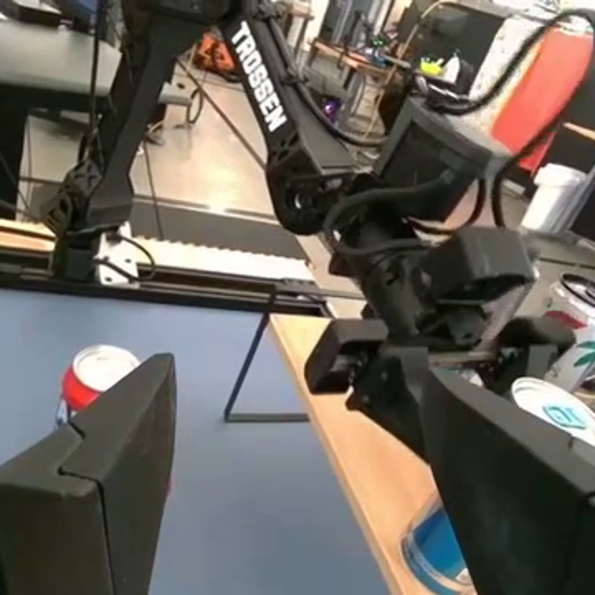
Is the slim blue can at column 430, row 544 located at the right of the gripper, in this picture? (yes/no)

Yes.

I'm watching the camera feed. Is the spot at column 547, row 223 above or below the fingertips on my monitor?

In the frame, the spot at column 547, row 223 is above the fingertips.

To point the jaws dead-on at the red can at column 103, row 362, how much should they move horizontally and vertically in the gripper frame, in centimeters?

Shift 13.9 cm to the left and 14.3 cm down.

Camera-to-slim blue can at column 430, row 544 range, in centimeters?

Its depth is about 32.2 cm.

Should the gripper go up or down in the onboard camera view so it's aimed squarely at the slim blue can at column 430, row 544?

Down, toward the slim blue can at column 430, row 544.

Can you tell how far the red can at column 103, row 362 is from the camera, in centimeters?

Around 43.3 cm.

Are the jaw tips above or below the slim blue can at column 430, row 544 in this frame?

In the frame, the jaw tips are above the slim blue can at column 430, row 544.

